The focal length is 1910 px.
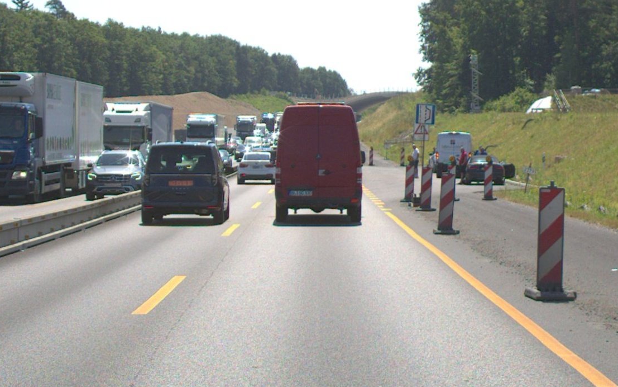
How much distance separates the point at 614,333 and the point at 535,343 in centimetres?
133

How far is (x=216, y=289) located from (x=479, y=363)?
8.04 metres

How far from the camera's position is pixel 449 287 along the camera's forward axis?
22.5 m

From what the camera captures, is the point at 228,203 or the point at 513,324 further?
the point at 228,203

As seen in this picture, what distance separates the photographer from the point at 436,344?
15.8 metres

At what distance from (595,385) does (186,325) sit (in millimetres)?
5264

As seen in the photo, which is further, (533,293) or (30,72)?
(30,72)

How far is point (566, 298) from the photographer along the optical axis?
2043cm

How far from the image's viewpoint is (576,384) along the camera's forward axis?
515 inches

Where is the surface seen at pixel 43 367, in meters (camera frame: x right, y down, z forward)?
(-1.93, 1.25, 13.93)

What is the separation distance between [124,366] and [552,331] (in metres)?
4.55

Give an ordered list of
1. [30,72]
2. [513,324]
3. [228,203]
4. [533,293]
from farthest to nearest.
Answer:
[30,72], [228,203], [533,293], [513,324]

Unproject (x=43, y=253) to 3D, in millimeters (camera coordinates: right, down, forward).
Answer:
(-4130, 925, 29819)

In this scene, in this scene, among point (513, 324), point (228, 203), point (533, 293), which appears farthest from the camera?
point (228, 203)

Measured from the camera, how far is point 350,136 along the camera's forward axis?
4176cm

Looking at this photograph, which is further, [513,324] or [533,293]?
[533,293]

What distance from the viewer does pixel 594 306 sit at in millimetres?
19811

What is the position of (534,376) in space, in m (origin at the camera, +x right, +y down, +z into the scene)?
(1.59, 1.29, 13.54)

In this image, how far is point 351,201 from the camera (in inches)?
1644

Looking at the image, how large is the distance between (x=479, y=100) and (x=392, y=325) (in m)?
38.5

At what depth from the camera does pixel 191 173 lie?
41022 millimetres

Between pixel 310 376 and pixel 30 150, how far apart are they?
148 feet

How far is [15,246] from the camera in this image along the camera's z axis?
93.5 feet
